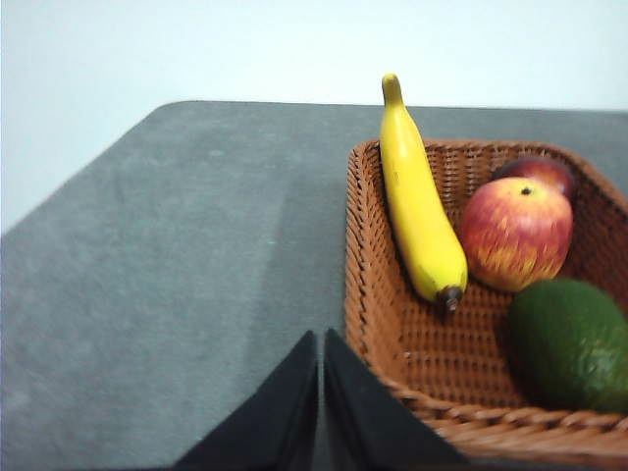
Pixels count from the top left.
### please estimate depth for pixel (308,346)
Around 109 millimeters.

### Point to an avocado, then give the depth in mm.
(569,343), 211 millimeters

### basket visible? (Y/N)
Y.

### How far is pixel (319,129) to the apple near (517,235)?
Around 398 millimeters.

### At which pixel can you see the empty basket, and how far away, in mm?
Not in the image.

